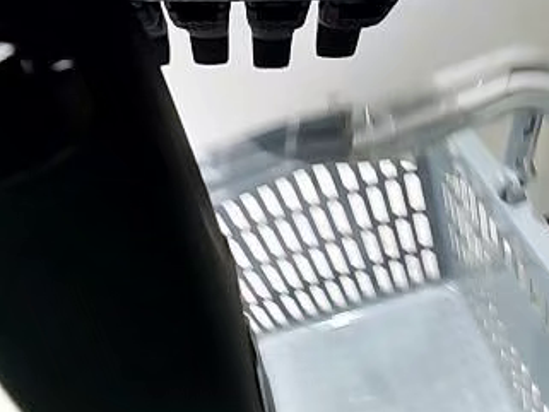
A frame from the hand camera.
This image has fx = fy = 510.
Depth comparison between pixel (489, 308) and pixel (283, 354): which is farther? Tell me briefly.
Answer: Pixel (283, 354) lies farther out.
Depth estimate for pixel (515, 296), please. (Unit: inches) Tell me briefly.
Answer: 13.2 inches or so.
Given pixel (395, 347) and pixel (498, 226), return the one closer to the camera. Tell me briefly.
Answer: Pixel (498, 226) is closer.
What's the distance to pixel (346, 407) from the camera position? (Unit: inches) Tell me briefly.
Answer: 18.0 inches, roughly.
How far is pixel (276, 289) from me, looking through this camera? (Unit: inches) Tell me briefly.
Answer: Around 18.1 inches.
